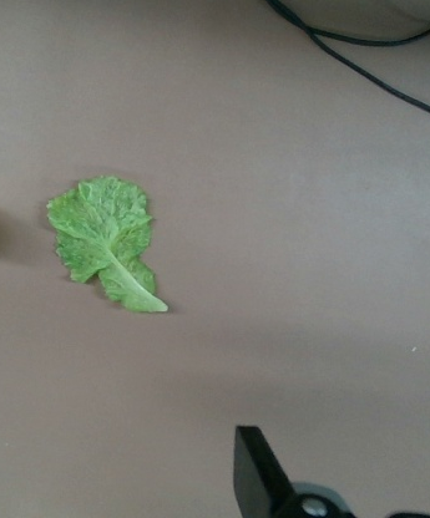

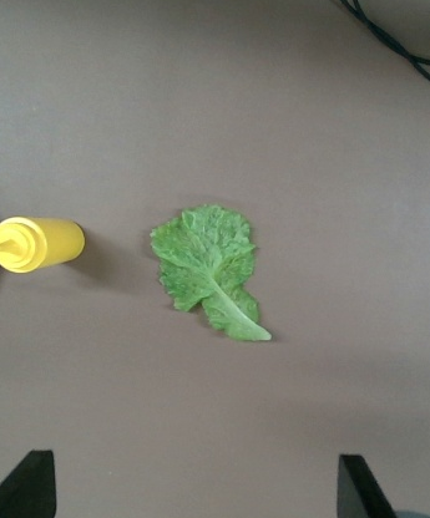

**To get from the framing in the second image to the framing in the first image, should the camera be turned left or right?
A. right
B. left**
A.

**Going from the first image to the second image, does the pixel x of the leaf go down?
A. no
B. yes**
A.

